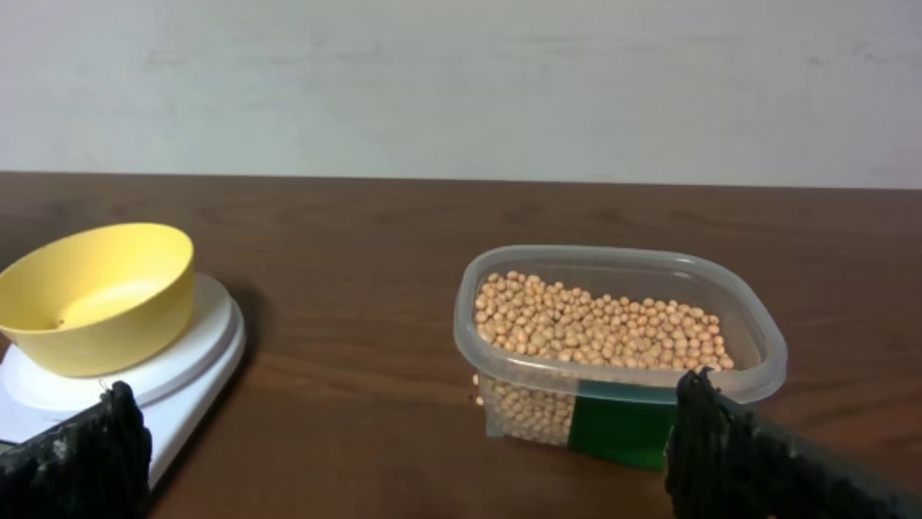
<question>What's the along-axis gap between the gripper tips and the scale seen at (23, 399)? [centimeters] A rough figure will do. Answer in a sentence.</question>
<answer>Counting only the direction the gripper points, the scale seen at (23, 399) is ahead of the jaw tips by 17 cm.</answer>
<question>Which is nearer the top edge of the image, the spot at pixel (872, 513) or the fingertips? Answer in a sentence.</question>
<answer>The fingertips are closer to the top edge than the spot at pixel (872, 513).</answer>
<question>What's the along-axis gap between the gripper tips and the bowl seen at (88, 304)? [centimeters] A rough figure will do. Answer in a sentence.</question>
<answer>Counting only the direction the gripper points, the bowl seen at (88, 304) is ahead of the jaw tips by 24 cm.</answer>
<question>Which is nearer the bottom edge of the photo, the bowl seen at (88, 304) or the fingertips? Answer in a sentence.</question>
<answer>The fingertips are closer to the bottom edge than the bowl seen at (88, 304).</answer>
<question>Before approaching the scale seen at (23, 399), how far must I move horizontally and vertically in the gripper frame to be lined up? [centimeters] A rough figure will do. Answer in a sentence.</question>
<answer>The in-plane displacement from the gripper axis to the scale seen at (23, 399) amounts to 22 cm left and 14 cm down.</answer>
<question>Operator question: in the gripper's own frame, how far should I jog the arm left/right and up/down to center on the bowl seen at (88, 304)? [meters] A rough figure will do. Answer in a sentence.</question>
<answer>To center the bowl seen at (88, 304) on the tool axis, the gripper moves 0.21 m left and 0.11 m down.</answer>
